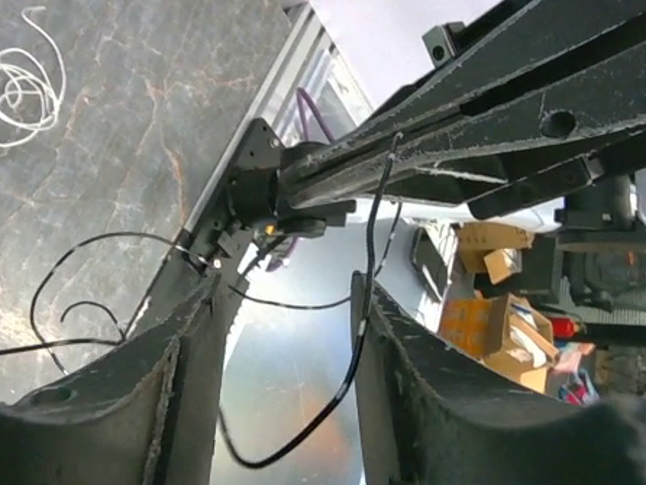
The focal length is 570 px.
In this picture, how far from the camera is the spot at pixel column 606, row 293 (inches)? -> 146.3 inches from the camera.
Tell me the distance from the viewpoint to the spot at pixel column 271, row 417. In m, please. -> It's roughly 0.663 meters from the lens.
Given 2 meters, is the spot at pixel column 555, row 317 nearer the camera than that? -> Nope
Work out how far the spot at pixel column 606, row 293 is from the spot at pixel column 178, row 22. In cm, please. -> Straight line: 374.8 centimeters.
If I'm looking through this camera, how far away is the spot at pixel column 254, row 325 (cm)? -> Depth: 64.4 centimeters.
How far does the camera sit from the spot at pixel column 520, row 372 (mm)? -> It's about 2645 millimeters away.
